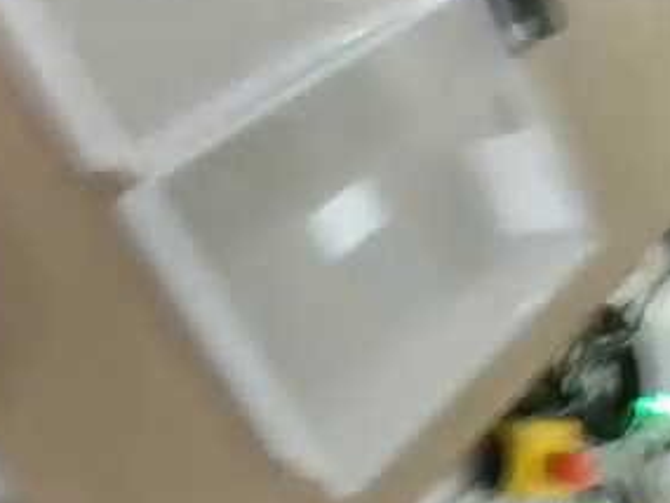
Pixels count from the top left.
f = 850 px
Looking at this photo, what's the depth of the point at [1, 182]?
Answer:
around 44.4 cm
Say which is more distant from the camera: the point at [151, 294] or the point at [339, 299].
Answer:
the point at [339, 299]
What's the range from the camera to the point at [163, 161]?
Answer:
around 45.5 cm
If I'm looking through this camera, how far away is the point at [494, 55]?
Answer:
around 56.8 cm
